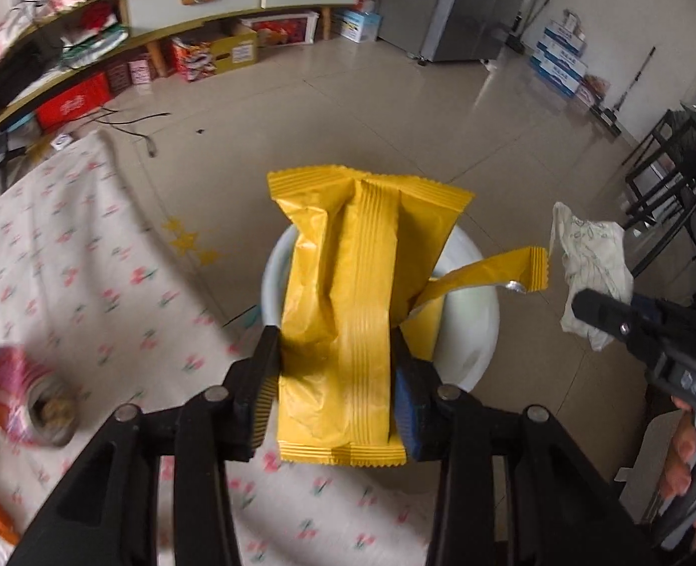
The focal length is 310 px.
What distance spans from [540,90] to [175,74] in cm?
218.5

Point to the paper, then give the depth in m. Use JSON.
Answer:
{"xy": [591, 259], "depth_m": 0.133}

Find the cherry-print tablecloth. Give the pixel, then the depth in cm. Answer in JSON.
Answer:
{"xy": [70, 269], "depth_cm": 16.1}

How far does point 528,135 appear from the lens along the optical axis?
1.053 m

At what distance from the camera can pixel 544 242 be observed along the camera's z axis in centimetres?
75.5

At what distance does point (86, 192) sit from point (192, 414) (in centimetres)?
25.9

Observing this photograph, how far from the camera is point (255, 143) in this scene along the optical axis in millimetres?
683

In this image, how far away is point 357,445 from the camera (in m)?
0.100

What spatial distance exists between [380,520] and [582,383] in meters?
0.728

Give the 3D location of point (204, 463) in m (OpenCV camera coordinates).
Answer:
(-0.029, 0.039, 0.052)

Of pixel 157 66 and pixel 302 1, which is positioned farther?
pixel 302 1

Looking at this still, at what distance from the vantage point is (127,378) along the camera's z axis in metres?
0.147

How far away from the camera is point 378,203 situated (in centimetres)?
10.1

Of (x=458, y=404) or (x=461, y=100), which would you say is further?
(x=461, y=100)

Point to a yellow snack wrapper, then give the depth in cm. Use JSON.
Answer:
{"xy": [351, 304], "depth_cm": 9.9}

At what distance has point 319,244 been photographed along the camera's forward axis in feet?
0.331

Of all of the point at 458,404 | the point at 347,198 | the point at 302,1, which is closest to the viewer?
the point at 458,404

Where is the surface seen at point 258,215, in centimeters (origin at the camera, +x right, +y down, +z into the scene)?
(-17.9, -13.4, 59.3)

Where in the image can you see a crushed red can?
(20, 402)

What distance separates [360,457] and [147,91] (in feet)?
3.745

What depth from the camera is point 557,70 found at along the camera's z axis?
5.475 feet

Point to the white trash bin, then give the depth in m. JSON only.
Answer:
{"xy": [476, 339], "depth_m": 0.240}
